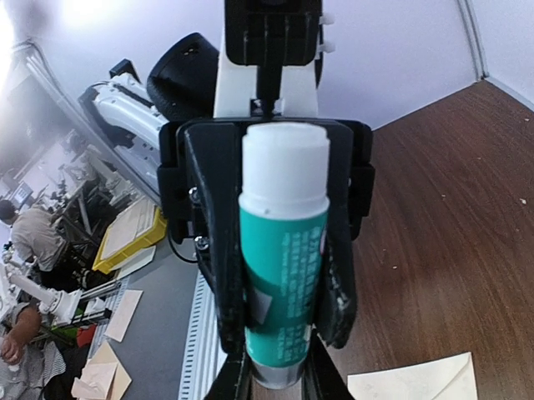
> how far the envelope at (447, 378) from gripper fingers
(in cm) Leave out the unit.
30.0
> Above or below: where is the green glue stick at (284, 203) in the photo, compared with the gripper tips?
above
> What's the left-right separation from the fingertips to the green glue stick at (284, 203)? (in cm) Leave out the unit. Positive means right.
+0.1
